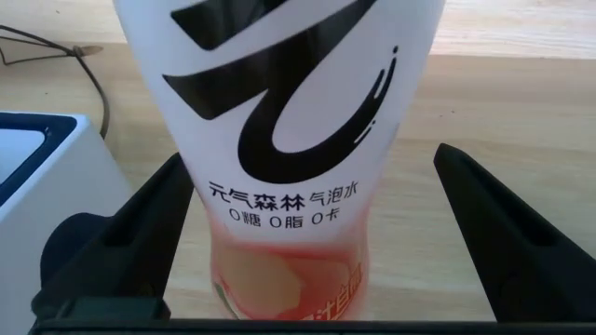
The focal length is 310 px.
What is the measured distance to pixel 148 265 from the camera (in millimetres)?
78

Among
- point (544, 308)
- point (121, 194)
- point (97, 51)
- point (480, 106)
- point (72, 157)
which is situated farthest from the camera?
point (97, 51)

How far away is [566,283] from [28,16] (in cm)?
63.9

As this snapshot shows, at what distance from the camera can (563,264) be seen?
2.70 inches

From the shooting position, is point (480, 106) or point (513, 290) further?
point (480, 106)

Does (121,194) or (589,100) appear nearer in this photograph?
(121,194)

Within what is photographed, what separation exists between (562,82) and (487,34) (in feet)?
0.314

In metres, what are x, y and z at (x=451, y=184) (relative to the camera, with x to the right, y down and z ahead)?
(0.055, 0.006, 0.108)

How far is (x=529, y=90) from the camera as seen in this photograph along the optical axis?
30.8cm

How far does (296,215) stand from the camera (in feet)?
0.219

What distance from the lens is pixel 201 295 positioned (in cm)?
15.4

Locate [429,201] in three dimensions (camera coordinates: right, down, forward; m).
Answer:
(0.088, 0.023, 0.201)

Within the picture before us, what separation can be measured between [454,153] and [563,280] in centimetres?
5.3

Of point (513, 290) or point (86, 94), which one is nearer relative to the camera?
point (513, 290)

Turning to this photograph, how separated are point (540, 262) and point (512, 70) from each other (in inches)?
14.09

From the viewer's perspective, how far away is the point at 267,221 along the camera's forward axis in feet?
0.224

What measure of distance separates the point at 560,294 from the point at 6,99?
45.4 centimetres

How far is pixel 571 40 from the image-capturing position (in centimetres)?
35.1

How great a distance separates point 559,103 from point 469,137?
0.117m

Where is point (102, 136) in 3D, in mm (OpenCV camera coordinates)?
(-169, -27, 260)

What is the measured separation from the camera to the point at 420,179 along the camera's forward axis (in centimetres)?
21.6

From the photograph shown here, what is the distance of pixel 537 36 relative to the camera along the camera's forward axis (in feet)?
1.157

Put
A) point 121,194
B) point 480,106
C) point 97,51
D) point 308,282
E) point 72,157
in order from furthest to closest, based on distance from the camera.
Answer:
point 97,51
point 480,106
point 121,194
point 72,157
point 308,282
